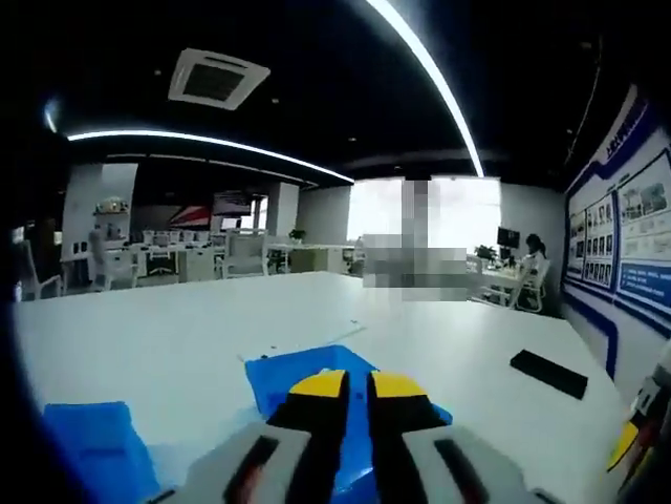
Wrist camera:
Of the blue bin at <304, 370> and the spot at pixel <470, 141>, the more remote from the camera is the spot at pixel <470, 141>.
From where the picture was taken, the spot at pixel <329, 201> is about 5.85 m away.
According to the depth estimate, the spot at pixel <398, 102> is 2.12 m from the camera.
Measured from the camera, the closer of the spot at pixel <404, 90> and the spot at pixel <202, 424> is the spot at pixel <202, 424>.
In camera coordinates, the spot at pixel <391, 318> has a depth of 0.53 m.
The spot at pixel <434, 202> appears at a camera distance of 4.39 m.
